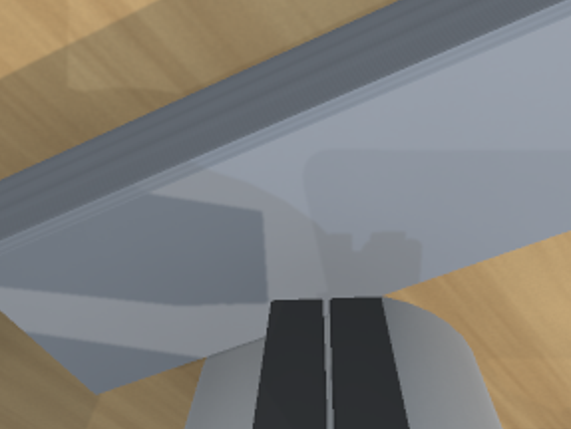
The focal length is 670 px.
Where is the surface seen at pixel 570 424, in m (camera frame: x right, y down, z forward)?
(0.066, 0.047, 0.158)

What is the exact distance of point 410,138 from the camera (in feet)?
0.266

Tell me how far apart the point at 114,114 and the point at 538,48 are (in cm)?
6.5

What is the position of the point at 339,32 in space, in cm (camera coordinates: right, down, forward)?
(0.8, -2.6, 9.1)

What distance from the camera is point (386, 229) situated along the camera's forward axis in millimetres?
91

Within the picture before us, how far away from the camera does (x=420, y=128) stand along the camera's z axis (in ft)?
0.262

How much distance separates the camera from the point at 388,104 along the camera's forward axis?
0.078 m

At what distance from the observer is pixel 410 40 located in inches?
3.14

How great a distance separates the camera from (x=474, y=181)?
0.279 ft

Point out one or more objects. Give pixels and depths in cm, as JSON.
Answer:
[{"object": "block", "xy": [361, 159], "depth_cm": 8.3}]

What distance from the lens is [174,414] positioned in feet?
0.518

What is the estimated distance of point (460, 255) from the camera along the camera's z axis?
94 mm

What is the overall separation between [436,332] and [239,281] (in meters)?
0.049
